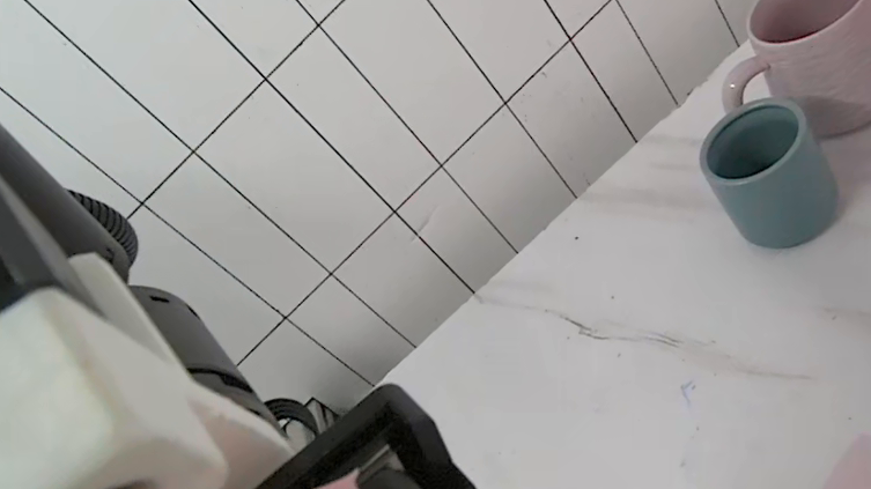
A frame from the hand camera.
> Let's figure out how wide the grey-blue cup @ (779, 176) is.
About 7 cm.
